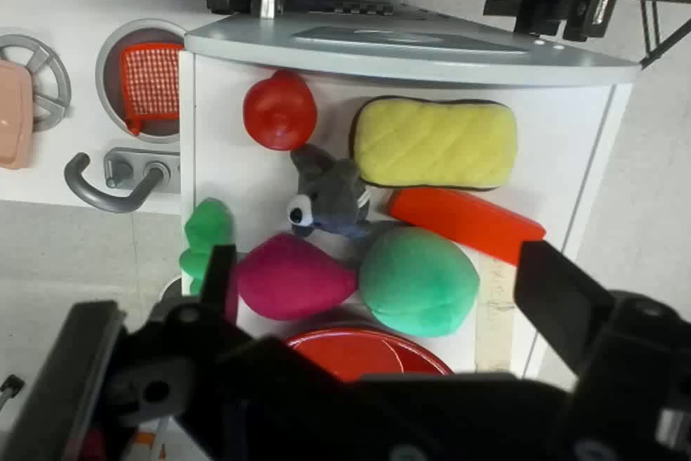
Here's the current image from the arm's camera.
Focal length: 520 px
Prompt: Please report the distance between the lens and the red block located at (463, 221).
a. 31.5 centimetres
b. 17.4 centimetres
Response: a.

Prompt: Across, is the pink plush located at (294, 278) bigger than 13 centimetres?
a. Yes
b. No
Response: b.

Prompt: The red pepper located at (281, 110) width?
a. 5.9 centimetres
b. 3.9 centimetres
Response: b.

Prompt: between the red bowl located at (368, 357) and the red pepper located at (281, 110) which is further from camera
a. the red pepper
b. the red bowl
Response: b.

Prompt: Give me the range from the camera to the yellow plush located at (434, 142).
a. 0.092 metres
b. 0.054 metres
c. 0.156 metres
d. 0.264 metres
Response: d.

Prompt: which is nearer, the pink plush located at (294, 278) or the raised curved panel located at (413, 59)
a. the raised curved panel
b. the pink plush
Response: a.

